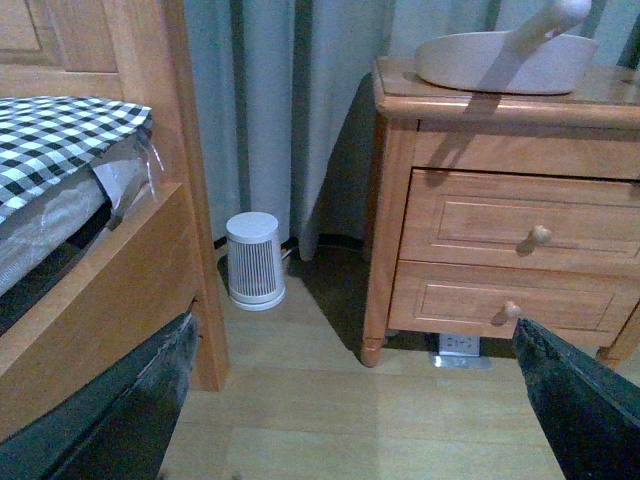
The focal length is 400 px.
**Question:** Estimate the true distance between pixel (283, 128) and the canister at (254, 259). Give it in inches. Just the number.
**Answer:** 11.5

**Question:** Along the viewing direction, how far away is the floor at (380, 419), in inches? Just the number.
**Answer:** 27.0

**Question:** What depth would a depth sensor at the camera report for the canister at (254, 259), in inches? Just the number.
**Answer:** 33.2

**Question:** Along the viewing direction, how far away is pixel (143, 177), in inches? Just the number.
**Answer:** 17.1

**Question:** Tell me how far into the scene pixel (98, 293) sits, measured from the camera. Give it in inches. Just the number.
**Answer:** 12.6

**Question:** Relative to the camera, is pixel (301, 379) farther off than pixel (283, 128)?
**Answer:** No

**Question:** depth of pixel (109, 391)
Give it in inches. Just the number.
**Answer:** 2.9

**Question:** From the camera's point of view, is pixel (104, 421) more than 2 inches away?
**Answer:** Yes

